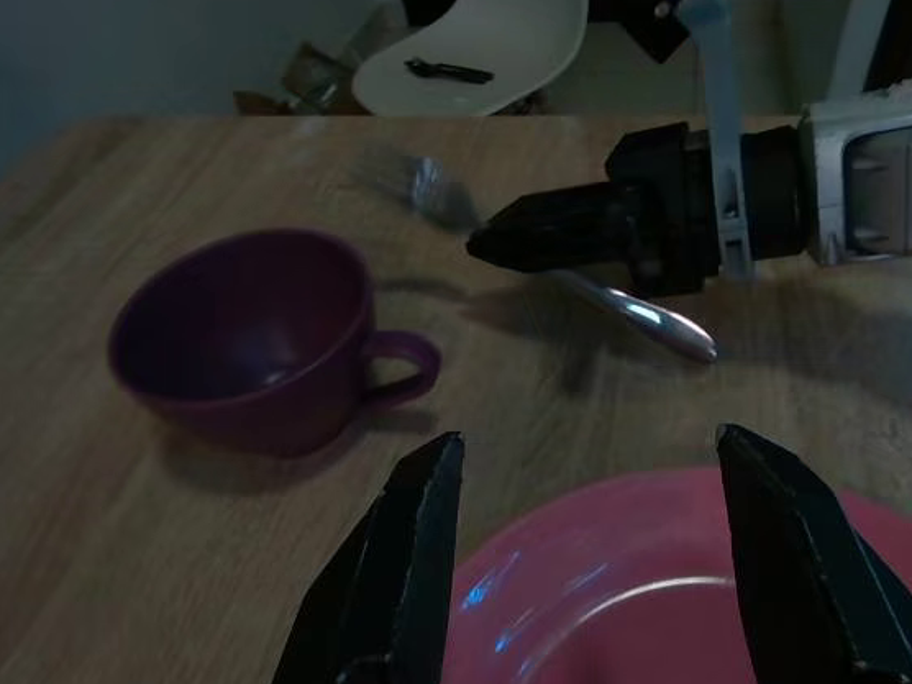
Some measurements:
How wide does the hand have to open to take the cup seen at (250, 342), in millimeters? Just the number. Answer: 95
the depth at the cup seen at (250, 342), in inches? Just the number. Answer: 12.4
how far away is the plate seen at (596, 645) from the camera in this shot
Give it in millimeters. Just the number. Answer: 228
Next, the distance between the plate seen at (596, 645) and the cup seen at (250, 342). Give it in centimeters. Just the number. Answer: 20.6
